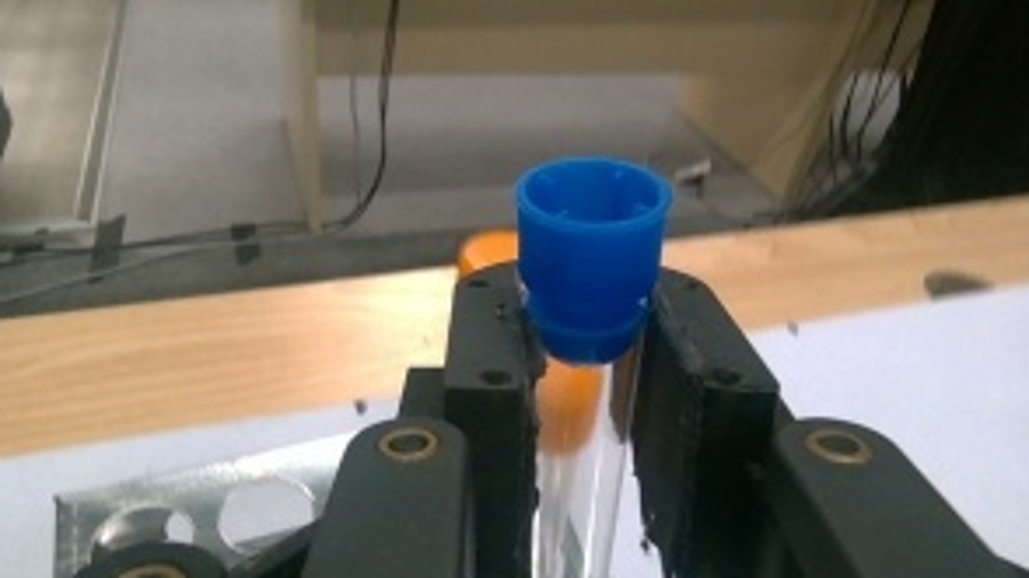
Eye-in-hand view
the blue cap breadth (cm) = 1.7
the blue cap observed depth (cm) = 10.1
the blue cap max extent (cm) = 2.7
